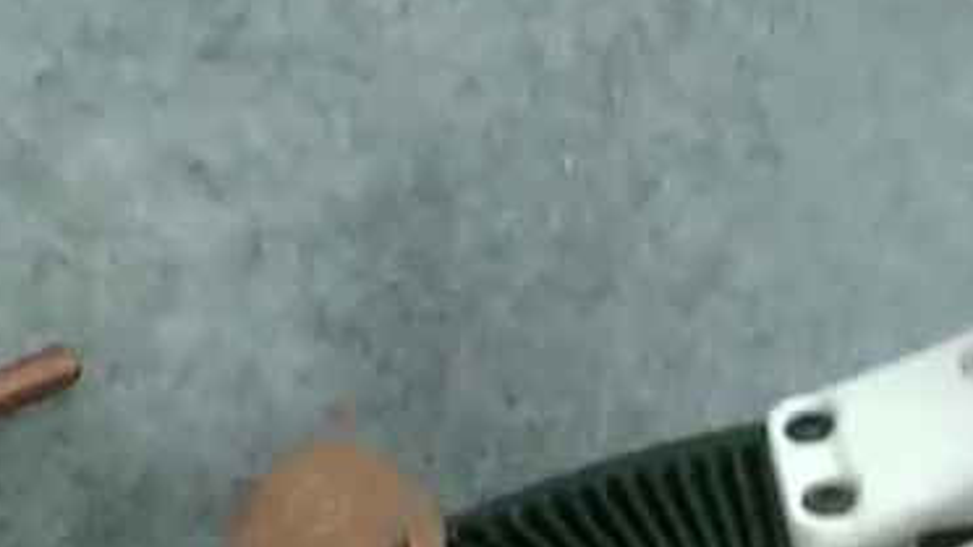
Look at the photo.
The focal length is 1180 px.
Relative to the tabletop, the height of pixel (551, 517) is 13.8 centimeters.
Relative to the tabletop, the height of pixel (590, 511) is 14.0 centimeters.
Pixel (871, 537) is 16.3 centimeters above the tabletop.
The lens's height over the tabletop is 24.5 centimeters.
